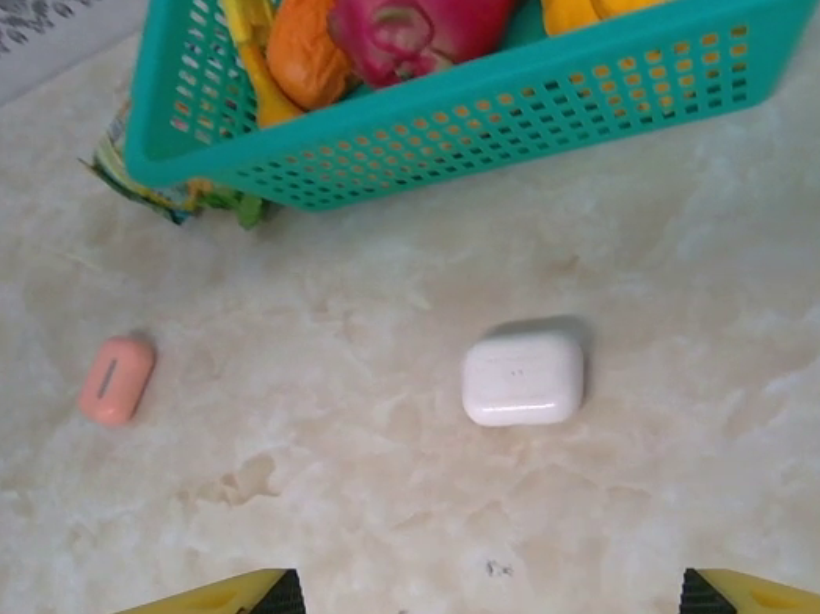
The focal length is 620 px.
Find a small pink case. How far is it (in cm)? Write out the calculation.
Location: (115, 384)
Edges: (98, 422), (136, 338)
Span in pixels = √((136 − 98)² + (422 − 338)²) = 92 px
Physical span ≈ 6.0 cm
Distance = focal length × physical span ÷ span in pixels = 620 × 6.0 ÷ 92 = 40.4 cm
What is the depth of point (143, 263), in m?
0.455
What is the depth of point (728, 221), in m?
0.290
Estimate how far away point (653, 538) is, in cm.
26.4
